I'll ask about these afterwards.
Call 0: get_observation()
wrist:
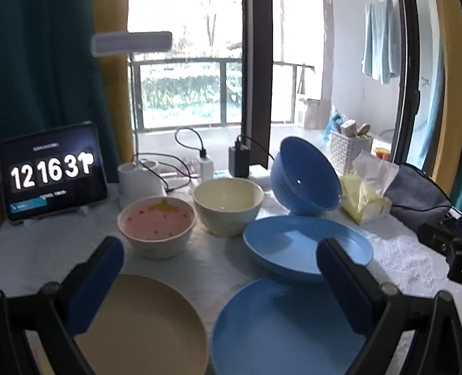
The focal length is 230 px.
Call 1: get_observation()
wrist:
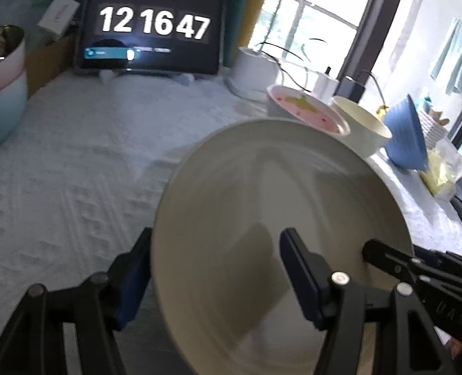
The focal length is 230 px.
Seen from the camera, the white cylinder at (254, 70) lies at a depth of 37.7 centimeters.
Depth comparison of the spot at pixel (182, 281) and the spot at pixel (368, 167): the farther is the spot at pixel (368, 167).
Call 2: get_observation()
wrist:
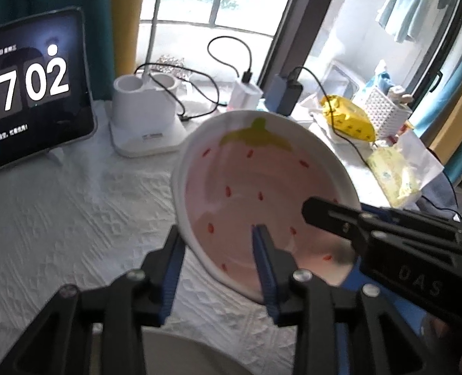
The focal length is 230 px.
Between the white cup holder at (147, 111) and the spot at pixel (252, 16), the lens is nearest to the white cup holder at (147, 111).
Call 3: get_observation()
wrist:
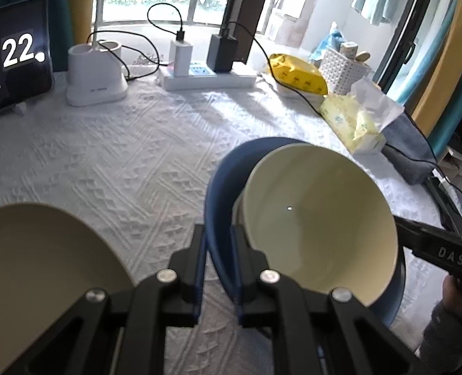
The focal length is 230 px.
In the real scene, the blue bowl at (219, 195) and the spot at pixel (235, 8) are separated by 52.4 centimeters, point to point.
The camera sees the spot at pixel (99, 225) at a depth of 18.4 centimeters.
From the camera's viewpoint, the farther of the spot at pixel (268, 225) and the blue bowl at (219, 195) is the spot at pixel (268, 225).
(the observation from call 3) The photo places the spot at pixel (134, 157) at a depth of 24.5 centimeters.
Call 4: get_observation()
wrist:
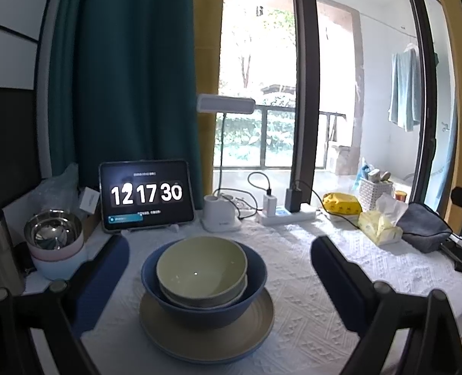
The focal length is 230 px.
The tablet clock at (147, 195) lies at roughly 58.0 centimeters from the camera.
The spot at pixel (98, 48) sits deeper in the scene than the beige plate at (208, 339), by 19.8 centimeters.
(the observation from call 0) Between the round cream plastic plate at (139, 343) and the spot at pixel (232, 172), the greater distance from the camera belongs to the spot at pixel (232, 172).
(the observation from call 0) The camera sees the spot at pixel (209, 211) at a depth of 34.5 centimeters.
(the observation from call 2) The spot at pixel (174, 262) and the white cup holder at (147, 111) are 24.0 centimeters apart.
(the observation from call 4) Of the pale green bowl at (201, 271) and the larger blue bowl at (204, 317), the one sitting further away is the pale green bowl.
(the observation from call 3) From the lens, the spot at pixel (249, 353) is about 15.0 centimeters away.
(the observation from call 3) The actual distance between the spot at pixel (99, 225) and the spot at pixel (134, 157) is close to 9.2 centimeters.
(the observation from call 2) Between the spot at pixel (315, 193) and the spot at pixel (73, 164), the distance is 26.8 centimeters.
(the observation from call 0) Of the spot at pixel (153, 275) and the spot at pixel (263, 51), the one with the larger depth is the spot at pixel (263, 51).
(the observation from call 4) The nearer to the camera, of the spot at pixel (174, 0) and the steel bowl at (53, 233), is the steel bowl at (53, 233).
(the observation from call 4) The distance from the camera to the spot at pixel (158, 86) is 55.3 centimeters.
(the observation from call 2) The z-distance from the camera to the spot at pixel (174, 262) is 9.4 centimeters.
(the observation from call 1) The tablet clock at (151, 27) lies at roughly 29.1 centimeters from the camera.
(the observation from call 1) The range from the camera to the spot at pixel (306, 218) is 16.1 centimeters.
